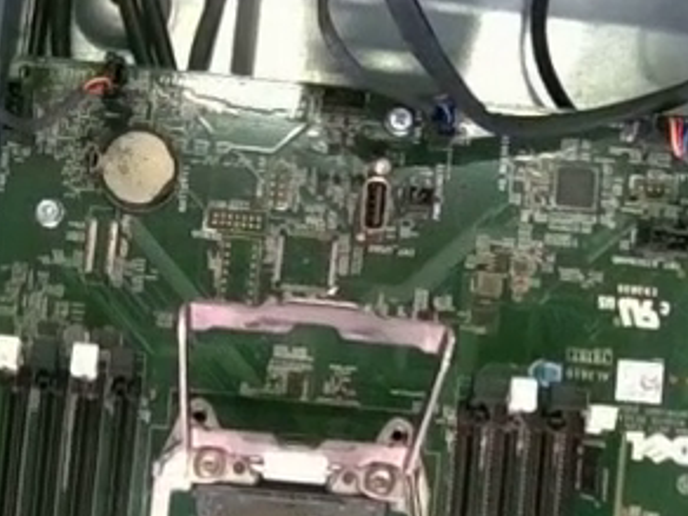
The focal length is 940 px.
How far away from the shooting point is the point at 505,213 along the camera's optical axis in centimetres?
27.0

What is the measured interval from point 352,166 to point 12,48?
0.103m

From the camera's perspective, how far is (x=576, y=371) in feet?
0.870

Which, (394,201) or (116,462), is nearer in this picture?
(116,462)

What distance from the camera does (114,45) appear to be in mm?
282

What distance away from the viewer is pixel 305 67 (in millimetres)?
284

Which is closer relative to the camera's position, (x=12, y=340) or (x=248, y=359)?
(x=12, y=340)

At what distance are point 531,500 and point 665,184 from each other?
0.321 ft

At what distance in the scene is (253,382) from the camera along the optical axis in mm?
256

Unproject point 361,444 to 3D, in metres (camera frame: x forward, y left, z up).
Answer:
(0.252, -0.005, -0.051)

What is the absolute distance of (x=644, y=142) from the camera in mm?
276

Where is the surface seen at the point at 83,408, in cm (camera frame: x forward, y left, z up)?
(24.7, 7.1, -4.1)

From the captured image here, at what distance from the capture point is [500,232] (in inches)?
10.58

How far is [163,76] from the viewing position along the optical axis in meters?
0.266

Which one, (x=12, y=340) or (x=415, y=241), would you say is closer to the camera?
(x=12, y=340)

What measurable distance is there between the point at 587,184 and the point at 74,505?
0.554 ft
